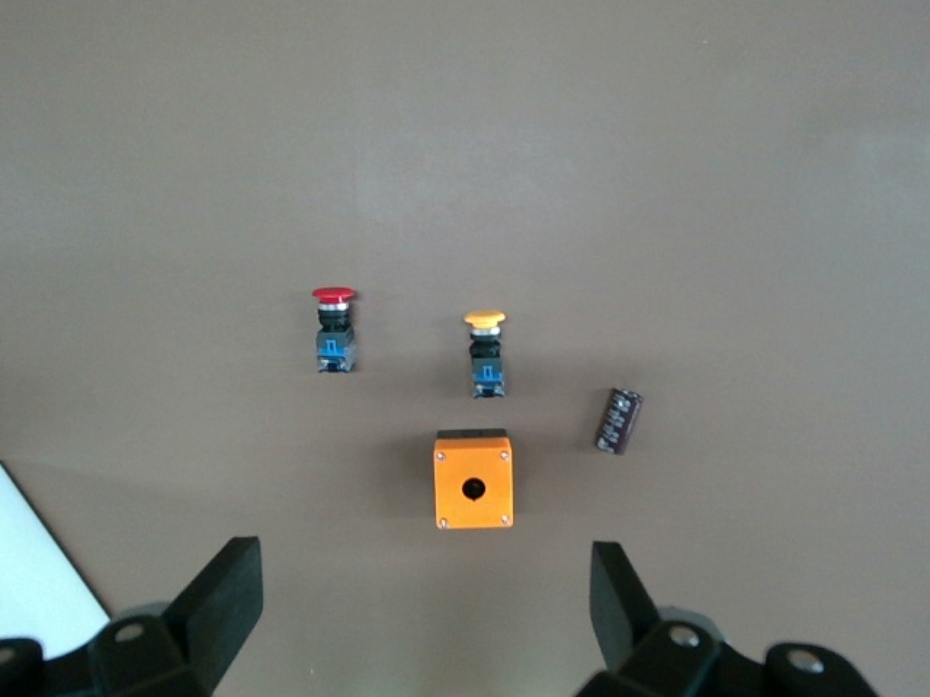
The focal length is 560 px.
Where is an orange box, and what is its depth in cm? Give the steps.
Pixel: (472, 461)
Endpoints: (435, 480), (512, 478)
Size in pixels = sqrt((512 - 435)^2 + (480 - 478)^2) = 77 px
Physical size ≈ 7.1 cm
Distance = focal length * physical size / size in pixels = 560 * 7.1 / 77 = 51.6 cm
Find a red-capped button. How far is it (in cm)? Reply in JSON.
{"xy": [330, 296], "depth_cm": 51.7}
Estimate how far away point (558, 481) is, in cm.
58.6
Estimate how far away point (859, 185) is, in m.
0.54
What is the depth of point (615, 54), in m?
0.52
